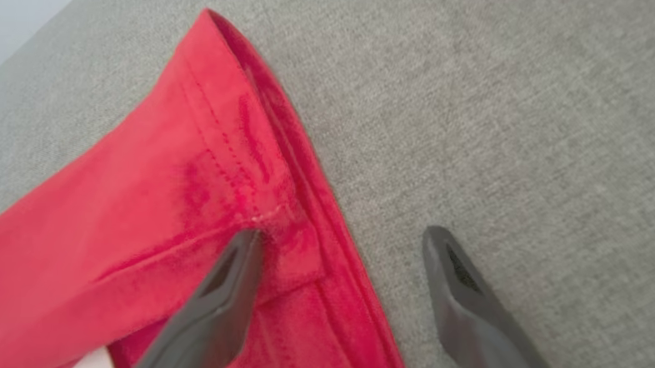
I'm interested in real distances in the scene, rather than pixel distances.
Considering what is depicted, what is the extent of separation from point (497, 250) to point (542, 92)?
0.041 metres

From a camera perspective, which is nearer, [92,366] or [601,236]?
[601,236]

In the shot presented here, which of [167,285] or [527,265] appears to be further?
[167,285]

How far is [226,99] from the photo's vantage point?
12.2 cm

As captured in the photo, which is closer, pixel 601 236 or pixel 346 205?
pixel 601 236

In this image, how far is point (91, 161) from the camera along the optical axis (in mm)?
149

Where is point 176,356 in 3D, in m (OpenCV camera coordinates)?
(-0.027, 0.030, 0.071)

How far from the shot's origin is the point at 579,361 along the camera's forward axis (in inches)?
2.85

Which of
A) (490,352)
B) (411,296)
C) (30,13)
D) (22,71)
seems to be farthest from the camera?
(30,13)

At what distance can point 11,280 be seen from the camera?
139 mm

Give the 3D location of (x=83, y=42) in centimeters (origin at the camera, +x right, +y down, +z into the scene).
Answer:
(-13.0, -7.5, 23.6)

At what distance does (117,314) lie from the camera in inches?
4.38

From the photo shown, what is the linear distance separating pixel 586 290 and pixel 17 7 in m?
0.552

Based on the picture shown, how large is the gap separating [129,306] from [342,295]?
5.9cm

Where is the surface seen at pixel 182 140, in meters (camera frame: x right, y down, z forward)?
(-0.041, -0.012, 0.122)

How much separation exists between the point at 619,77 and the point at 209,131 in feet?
0.344

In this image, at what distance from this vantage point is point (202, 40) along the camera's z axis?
13.3 cm

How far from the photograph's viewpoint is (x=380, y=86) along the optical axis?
0.122 m

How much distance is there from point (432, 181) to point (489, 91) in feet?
0.091

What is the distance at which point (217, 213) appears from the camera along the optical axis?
0.359ft

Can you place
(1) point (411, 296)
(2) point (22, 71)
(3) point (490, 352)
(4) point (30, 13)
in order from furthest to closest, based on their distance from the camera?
(4) point (30, 13)
(2) point (22, 71)
(1) point (411, 296)
(3) point (490, 352)

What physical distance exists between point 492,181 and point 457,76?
0.108ft

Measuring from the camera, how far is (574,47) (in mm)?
100
